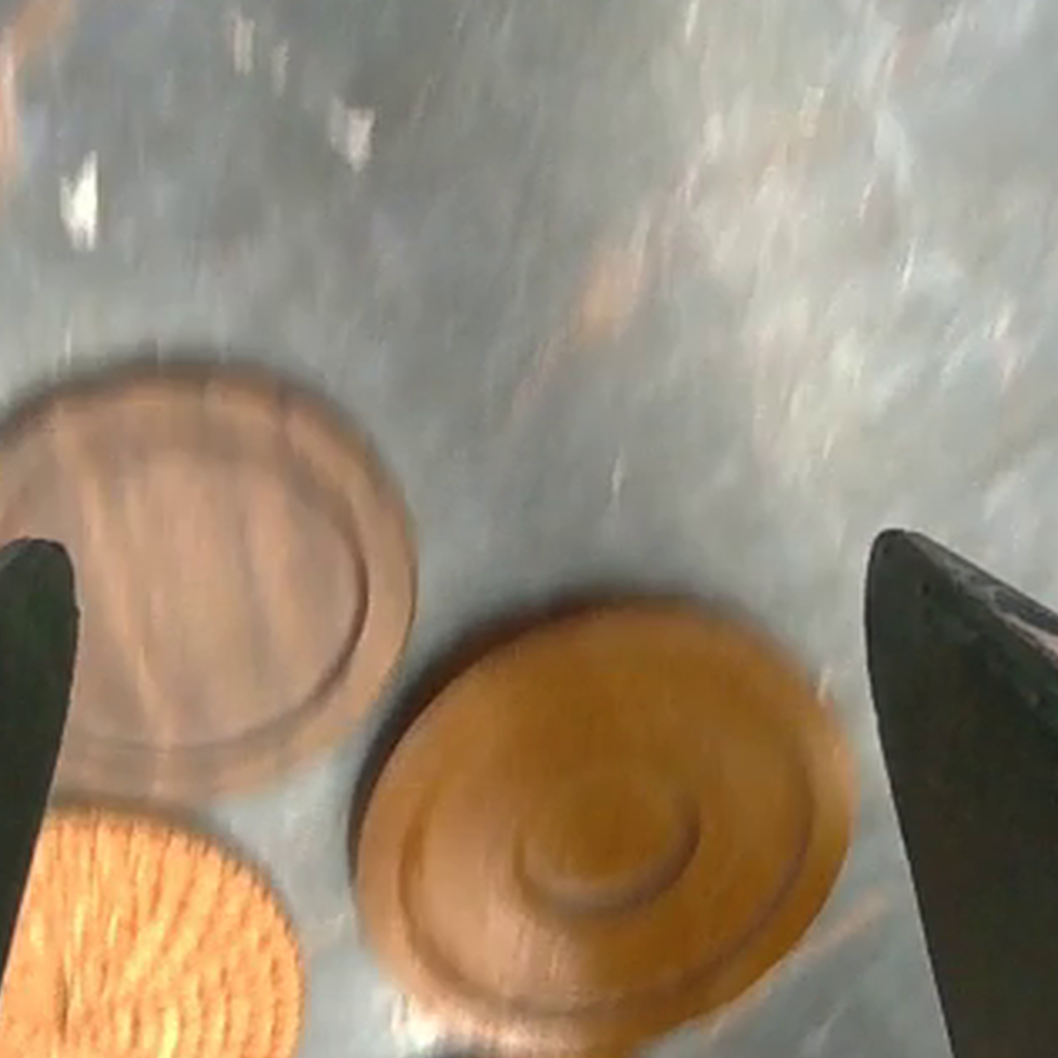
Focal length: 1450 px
Prompt: Let's figure out how wide the orange-brown coaster located at <611, 795> is.
Response: 10.5 centimeters or so.

Prompt: Let me know the depth of the orange-brown coaster located at <611, 795>.
Response: Its depth is about 30.3 centimeters.

